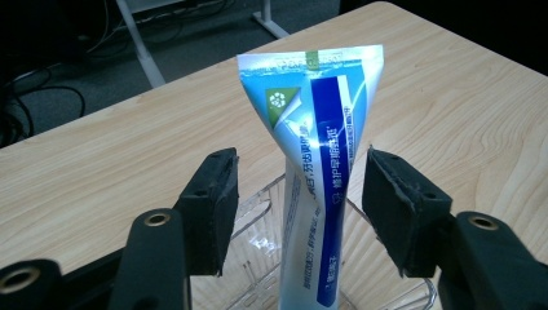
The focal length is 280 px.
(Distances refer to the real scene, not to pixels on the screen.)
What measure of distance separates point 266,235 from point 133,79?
1468 mm

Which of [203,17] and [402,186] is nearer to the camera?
[402,186]

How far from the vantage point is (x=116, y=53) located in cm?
153.7

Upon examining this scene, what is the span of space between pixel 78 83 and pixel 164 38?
52.4cm

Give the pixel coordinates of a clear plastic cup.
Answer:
(259, 257)

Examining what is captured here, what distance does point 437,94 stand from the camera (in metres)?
0.357

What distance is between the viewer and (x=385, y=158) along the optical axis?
0.308ft

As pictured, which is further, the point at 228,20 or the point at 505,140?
the point at 228,20

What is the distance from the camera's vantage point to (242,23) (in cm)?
170.1

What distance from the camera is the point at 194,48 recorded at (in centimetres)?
155.1

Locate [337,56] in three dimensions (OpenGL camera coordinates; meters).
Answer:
(0.025, 0.039, -0.111)

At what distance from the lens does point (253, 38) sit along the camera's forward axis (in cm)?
160.2

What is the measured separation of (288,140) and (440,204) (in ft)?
0.186

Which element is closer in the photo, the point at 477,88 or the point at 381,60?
the point at 381,60

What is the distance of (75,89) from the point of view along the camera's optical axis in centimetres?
136.0

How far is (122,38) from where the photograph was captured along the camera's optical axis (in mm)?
1631

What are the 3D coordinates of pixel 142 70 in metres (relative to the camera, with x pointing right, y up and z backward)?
(-0.677, 0.438, -1.438)

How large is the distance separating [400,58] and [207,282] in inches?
15.09
